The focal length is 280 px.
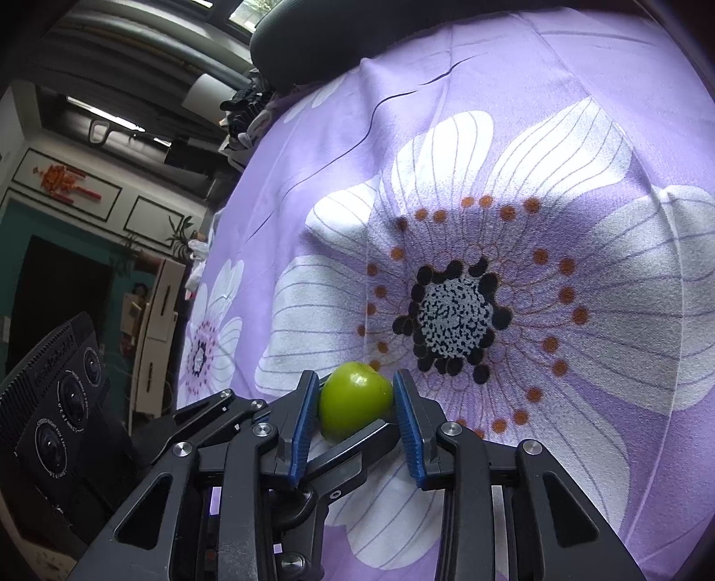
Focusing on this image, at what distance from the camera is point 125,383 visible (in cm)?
148.1

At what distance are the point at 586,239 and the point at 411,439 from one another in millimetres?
85

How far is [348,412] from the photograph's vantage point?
108 mm

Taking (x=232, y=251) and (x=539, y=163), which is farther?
(x=232, y=251)

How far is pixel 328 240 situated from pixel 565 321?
11.8 centimetres

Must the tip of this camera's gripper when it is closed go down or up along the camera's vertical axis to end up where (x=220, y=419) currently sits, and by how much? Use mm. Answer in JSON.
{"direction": "down", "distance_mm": 21}

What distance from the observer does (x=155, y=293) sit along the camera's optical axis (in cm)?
160.8

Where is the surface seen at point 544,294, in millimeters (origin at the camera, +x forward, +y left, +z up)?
(76, -63, 4)

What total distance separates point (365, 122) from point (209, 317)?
27.8 centimetres

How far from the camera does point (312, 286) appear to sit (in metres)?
0.15

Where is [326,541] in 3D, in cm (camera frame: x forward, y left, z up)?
(10.9, 1.6, -12.7)

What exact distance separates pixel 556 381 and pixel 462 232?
6.4 cm

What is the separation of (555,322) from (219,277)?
34.5cm

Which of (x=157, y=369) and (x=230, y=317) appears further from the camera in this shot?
(x=157, y=369)

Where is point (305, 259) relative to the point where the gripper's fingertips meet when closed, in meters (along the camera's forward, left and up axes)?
(0.027, 0.030, 0.064)

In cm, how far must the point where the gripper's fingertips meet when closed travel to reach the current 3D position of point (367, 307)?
3.6

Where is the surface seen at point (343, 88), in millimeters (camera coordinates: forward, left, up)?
(277, 17, 286)

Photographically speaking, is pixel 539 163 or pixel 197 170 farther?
pixel 197 170

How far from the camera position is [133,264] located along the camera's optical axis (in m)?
1.58

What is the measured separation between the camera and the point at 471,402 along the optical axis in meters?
0.10

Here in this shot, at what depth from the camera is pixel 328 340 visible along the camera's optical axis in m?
0.15

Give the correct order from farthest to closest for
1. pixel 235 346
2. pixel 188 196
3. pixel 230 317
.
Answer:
pixel 188 196 → pixel 230 317 → pixel 235 346

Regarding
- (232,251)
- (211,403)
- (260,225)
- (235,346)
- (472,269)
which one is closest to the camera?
(472,269)

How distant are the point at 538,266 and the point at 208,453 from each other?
0.12 meters

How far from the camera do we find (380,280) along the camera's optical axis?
0.12 meters

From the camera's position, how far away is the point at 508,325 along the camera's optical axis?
0.283 feet

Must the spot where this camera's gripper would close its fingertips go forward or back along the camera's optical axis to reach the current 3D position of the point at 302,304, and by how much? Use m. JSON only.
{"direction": "forward", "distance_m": 0.022}
